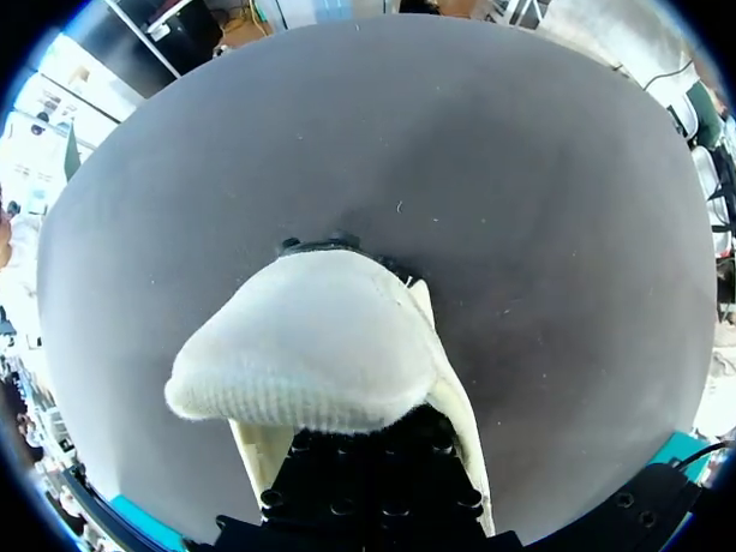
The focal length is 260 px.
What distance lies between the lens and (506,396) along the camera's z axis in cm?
13.9

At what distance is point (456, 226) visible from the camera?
0.14 m

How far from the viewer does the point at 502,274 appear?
5.61 inches

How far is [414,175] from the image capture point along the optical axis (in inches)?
5.83

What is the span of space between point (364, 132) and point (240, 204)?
9.7 centimetres

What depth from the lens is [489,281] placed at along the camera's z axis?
14.3 cm

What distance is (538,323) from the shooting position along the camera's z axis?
139 millimetres

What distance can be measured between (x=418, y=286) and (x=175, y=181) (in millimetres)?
211

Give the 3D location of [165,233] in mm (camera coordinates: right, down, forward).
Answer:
(-167, -35, 157)

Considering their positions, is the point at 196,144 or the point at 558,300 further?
the point at 196,144

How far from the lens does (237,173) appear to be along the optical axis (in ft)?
0.51

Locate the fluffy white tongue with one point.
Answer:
(310,358)

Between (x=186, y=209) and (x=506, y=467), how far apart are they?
0.32m

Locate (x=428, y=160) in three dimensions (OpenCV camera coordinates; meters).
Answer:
(0.038, -0.074, 0.148)

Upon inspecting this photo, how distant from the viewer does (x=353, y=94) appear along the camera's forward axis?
15.3cm

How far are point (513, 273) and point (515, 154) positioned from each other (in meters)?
0.09
